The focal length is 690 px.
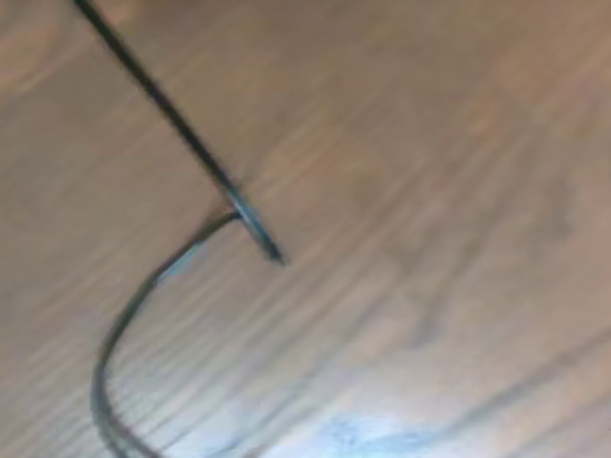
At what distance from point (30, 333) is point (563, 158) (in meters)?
0.232

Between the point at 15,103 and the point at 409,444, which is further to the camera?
the point at 409,444

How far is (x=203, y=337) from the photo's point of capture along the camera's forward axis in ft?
0.926

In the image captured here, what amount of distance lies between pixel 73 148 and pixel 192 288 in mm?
74

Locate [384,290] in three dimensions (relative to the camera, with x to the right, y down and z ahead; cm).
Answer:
(3.2, 2.5, 29.0)

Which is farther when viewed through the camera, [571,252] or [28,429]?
[571,252]

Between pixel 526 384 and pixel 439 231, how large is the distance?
0.245 feet

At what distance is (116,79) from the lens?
10.80 inches

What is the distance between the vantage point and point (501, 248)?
0.295 metres

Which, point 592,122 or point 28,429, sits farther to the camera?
point 592,122

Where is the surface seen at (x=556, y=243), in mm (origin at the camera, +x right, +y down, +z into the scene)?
(107, 6, 298)

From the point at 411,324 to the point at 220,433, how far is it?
9.0cm

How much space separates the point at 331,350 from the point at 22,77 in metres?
0.167

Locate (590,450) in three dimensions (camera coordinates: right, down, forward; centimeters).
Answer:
(12.1, 9.3, 30.2)

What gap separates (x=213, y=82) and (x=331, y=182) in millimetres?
63

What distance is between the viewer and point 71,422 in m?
0.278

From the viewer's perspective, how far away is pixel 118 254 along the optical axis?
27.7cm

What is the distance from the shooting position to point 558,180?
29.7 centimetres

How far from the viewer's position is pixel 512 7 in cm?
29.2

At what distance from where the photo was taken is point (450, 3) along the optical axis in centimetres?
28.9

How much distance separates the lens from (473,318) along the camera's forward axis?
29.5 cm
